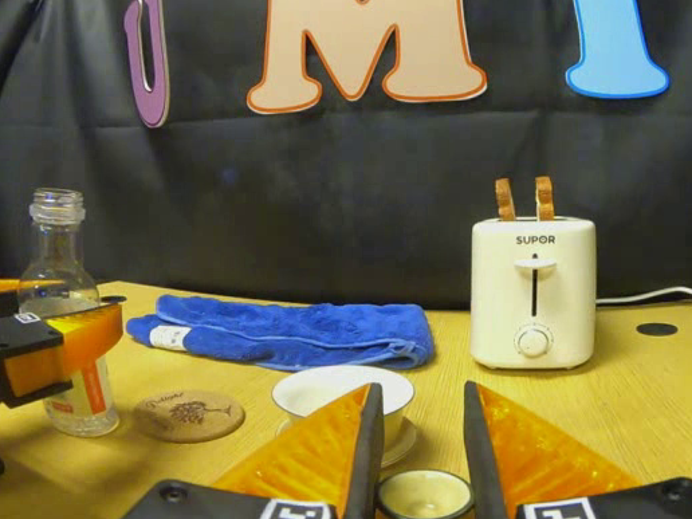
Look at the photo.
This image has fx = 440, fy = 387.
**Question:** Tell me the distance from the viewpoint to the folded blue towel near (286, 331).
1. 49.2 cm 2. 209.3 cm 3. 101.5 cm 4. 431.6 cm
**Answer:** 1

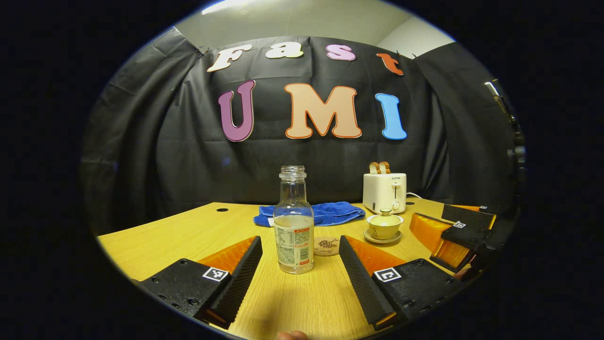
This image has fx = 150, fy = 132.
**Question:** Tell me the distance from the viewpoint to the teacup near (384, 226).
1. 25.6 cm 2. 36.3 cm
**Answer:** 1

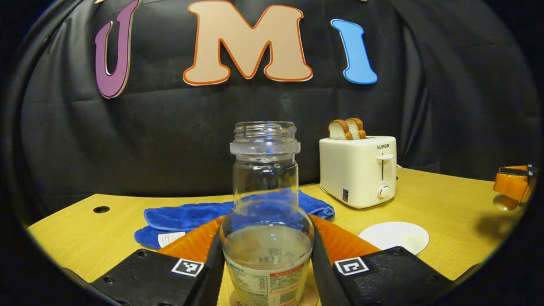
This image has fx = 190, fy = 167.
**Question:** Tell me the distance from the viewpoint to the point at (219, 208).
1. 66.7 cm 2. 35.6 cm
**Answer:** 2

